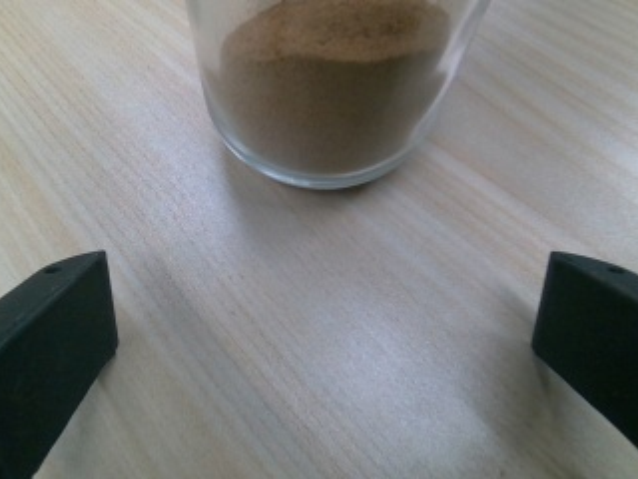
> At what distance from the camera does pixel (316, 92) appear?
About 11.2 centimeters
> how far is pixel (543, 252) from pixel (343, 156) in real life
About 7.3 centimeters
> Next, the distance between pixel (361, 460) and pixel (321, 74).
About 9.9 centimeters
